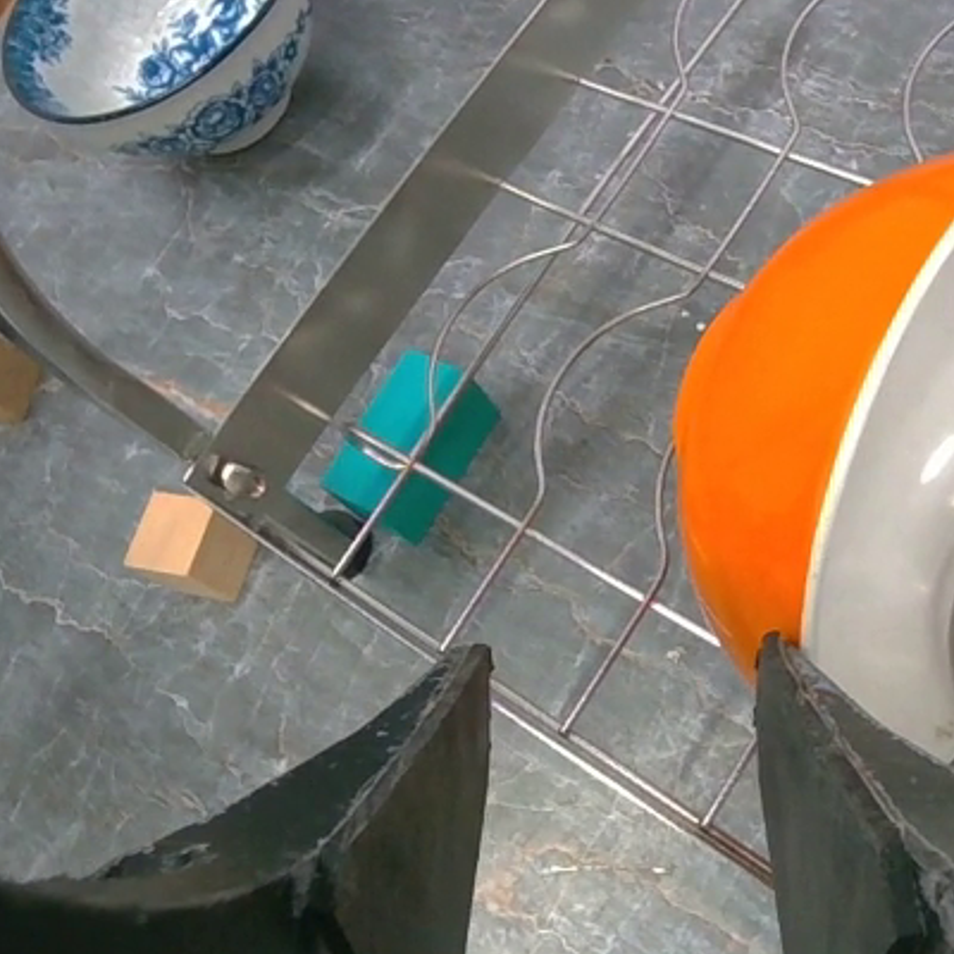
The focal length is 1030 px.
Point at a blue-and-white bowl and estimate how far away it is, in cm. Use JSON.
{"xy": [151, 58], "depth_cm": 40.9}
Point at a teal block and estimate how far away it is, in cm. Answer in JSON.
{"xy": [418, 504], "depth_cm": 30.7}
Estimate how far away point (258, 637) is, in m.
0.32
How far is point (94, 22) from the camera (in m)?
0.40
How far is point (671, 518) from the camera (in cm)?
29.6
